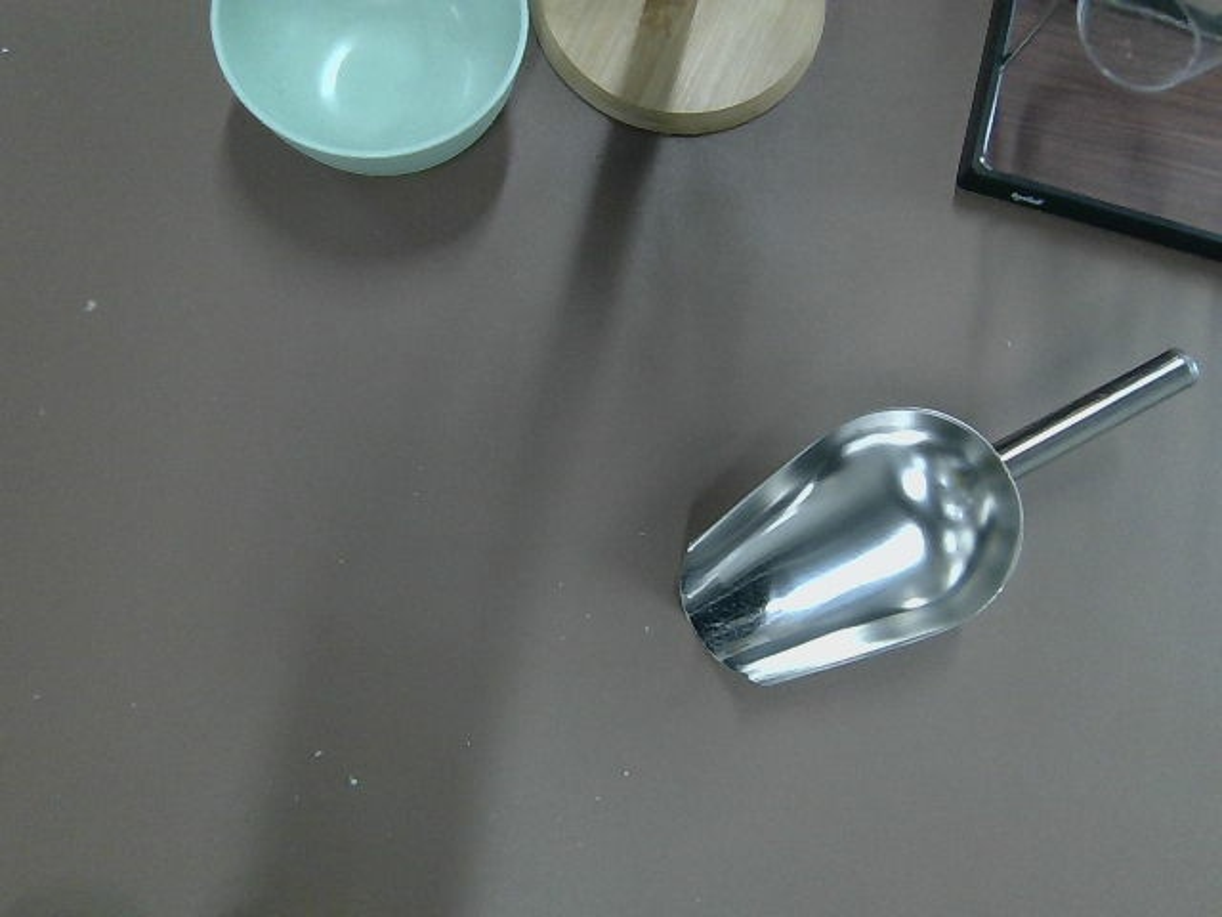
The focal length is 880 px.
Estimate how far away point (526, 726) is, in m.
0.388
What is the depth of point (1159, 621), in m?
0.414
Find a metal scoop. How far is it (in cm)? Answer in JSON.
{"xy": [884, 535], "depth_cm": 38.4}
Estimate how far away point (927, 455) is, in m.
0.388
